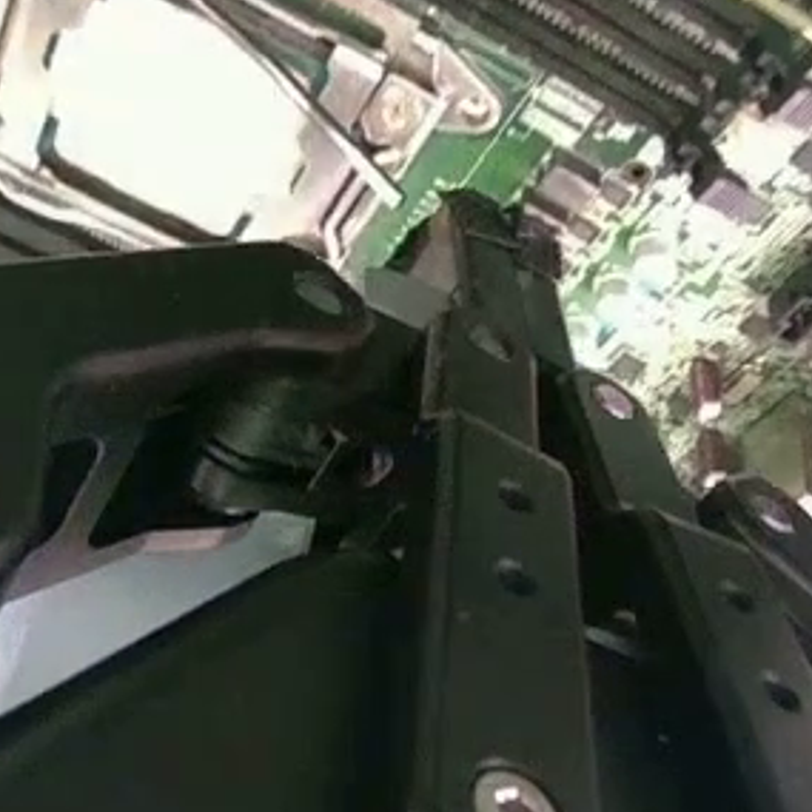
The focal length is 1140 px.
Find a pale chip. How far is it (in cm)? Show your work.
Pixel: (166, 98)
Edge pixels: (58, 52), (298, 172)
Span in pixels = √((298 − 58)² + (172 − 52)²) = 268 px
True span ≈ 4.8 cm
Distance = focal length × true span ÷ span in pixels = 1140 × 4.8 ÷ 268 = 20.4 cm
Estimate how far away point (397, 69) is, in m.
0.200
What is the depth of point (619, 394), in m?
0.127
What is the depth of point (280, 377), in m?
0.104
